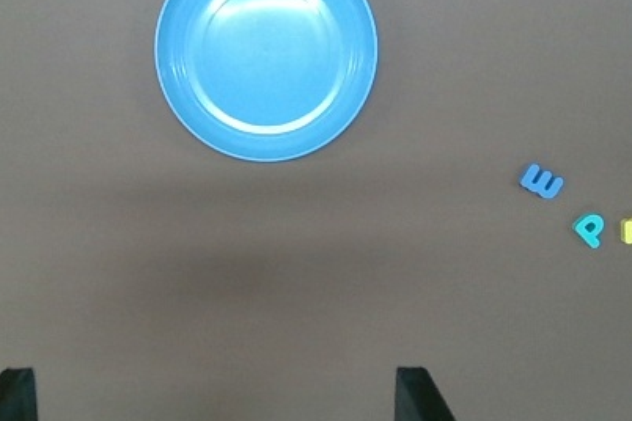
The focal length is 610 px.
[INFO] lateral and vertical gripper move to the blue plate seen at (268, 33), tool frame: right by 2.0 centimeters, up by 13.4 centimeters
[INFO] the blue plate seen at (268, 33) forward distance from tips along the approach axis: 40.0 centimeters
